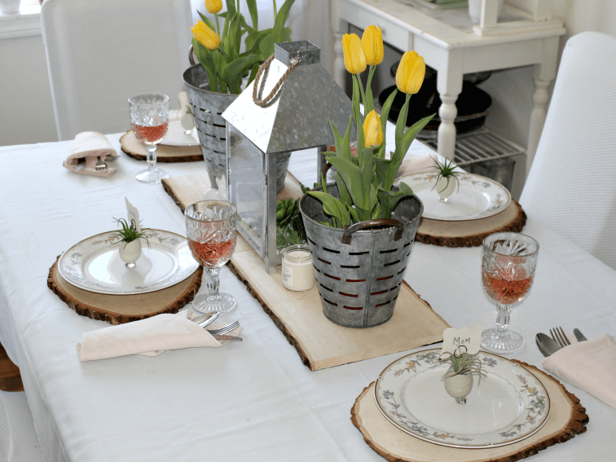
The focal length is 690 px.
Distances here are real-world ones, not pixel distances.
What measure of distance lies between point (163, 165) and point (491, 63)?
119 centimetres

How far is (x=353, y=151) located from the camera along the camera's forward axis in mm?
1376

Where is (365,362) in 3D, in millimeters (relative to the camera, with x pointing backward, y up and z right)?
(-981, -186, 81)

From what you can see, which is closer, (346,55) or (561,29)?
(346,55)

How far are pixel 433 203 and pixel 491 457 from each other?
0.67 meters

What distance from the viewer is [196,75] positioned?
143cm

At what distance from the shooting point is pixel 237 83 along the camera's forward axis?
4.45 feet

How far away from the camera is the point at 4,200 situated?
145 cm

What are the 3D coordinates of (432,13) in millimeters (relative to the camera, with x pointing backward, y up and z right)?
(-2453, 769, 439)

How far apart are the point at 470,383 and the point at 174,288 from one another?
0.50 metres

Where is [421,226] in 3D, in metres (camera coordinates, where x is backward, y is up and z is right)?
(-1.32, 0.01, 0.22)

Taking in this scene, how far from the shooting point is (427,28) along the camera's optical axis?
7.53 feet

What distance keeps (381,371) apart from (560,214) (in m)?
0.74

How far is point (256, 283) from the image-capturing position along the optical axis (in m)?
1.15

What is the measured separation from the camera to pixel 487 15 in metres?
2.17

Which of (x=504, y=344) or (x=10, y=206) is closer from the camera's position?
(x=504, y=344)

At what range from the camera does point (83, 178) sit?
1549 millimetres

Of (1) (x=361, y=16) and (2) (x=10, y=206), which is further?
(1) (x=361, y=16)

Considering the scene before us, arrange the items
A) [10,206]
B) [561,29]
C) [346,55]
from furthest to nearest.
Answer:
[561,29] → [10,206] → [346,55]

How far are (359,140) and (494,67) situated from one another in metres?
1.45

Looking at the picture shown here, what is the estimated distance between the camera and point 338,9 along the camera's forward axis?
2854mm

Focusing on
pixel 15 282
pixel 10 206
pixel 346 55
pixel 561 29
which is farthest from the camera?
pixel 561 29

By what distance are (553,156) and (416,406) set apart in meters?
0.87
